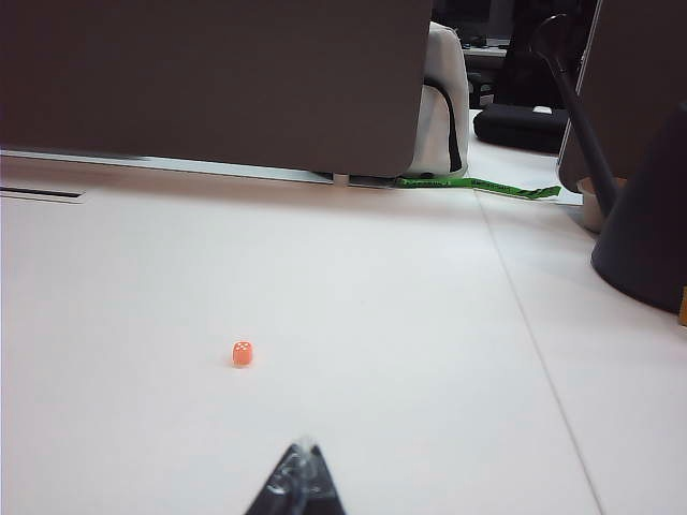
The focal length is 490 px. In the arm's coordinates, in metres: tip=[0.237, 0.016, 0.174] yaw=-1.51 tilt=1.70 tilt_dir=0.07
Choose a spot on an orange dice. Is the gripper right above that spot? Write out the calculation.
Orange dice: pixel (244, 352)
Going straight down, the gripper lands: below the picture
Offset right in the picture ~ -0.065 m
Offset up in the picture ~ 0.218 m
Picture right, in the arm's axes = (cos(yaw), sin(yaw)) = (cos(-1.51), sin(-1.51)) = (0.061, -0.998)
Picture up, in the arm's axes = (-sin(yaw), cos(yaw)) = (0.998, 0.061)
Move = offset right * picture right + offset up * picture up = -0.065 * (0.061, -0.998) + 0.218 * (0.998, 0.061) = (0.214, 0.078) m
Goal = tip + move = (0.237, 0.016) + (0.214, 0.078) = (0.451, 0.094) m
Distance to move = sqrt(0.214**2 + 0.078**2) = 0.228 m
Lined up (within 0.02 m)? 0.228 >= 0.02, so no
